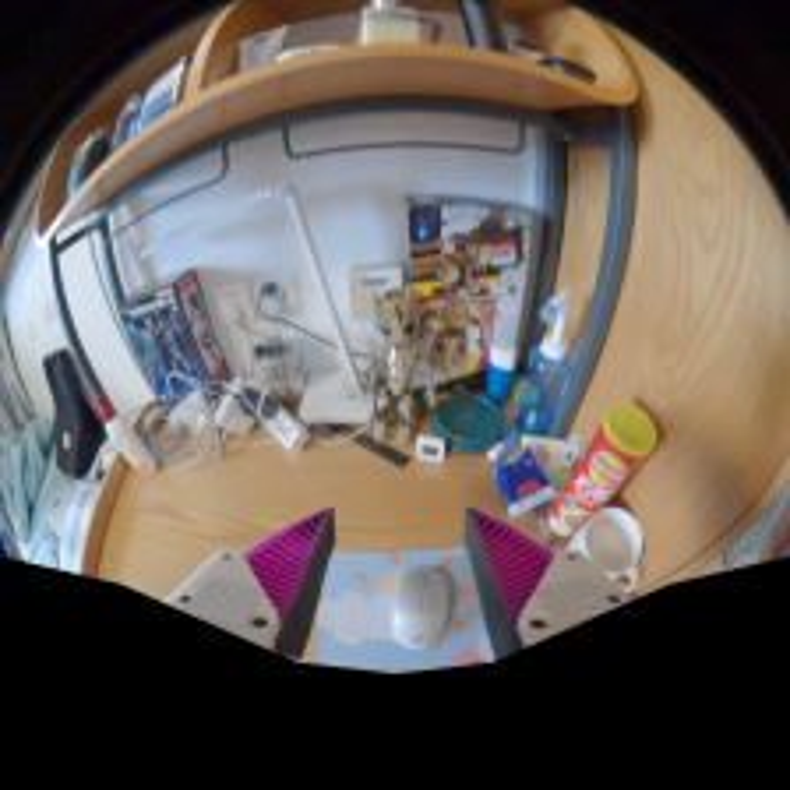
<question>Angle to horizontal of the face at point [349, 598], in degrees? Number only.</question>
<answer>1</answer>
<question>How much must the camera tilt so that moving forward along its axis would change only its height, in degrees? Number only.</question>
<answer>48</answer>
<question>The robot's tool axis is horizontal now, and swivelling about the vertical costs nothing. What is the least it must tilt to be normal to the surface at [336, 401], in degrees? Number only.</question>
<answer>89</answer>
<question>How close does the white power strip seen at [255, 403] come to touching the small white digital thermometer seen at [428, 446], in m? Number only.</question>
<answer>0.18</answer>
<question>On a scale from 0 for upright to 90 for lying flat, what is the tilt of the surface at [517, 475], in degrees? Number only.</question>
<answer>78</answer>
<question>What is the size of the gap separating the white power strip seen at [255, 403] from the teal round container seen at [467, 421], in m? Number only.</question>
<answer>0.21</answer>
